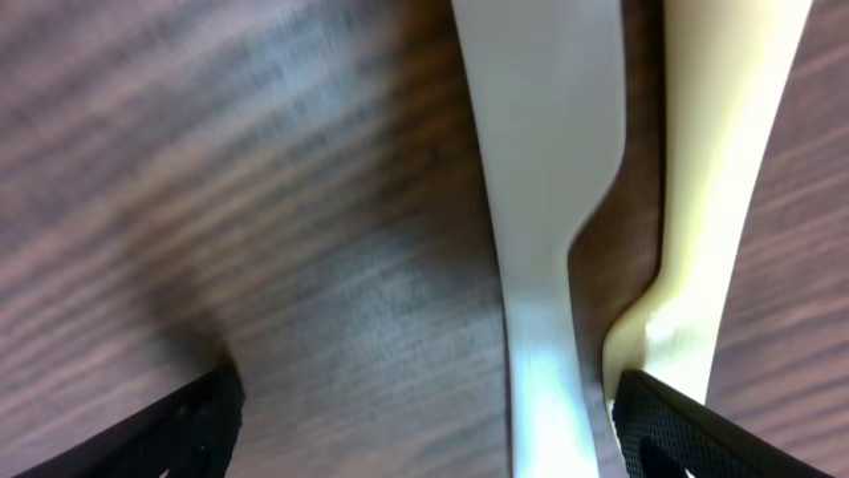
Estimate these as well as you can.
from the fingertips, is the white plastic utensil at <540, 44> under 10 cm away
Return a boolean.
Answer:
true
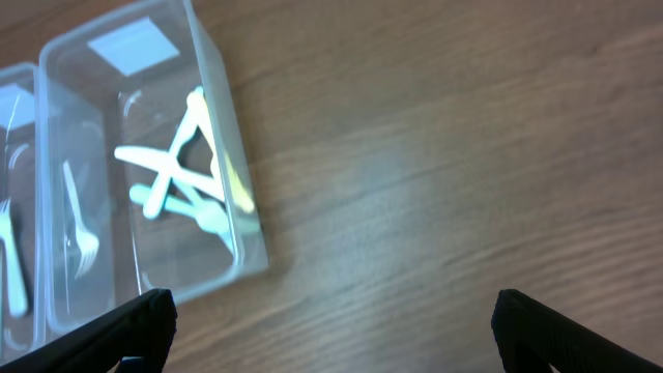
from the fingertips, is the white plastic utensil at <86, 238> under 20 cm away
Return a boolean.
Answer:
false
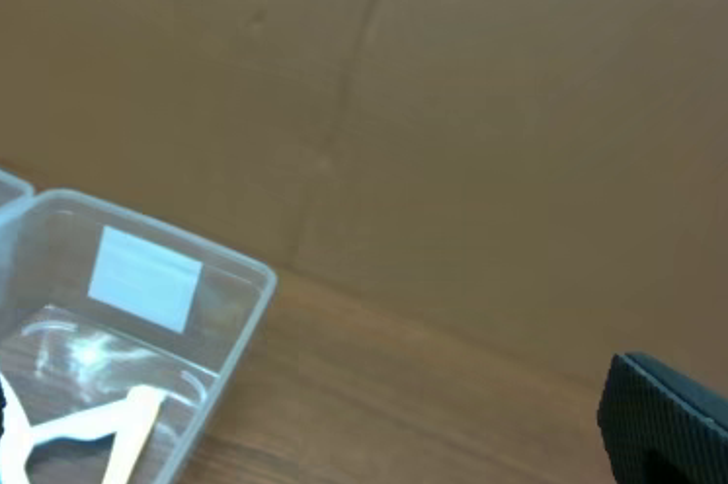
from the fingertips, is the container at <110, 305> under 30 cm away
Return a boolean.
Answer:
false
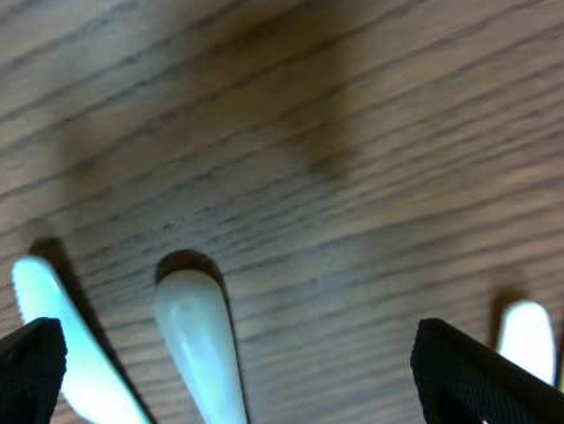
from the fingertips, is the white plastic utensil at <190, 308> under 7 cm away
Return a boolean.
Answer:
true
